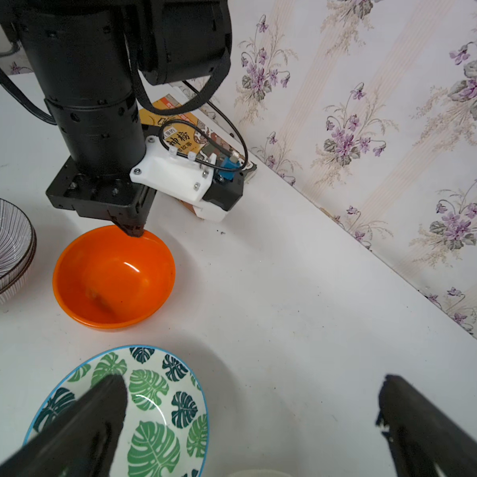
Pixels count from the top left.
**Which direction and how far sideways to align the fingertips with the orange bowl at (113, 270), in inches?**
6.4 in left

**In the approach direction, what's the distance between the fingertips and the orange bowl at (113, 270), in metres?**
roughly 0.205 m

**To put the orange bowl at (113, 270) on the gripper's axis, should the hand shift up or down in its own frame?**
down

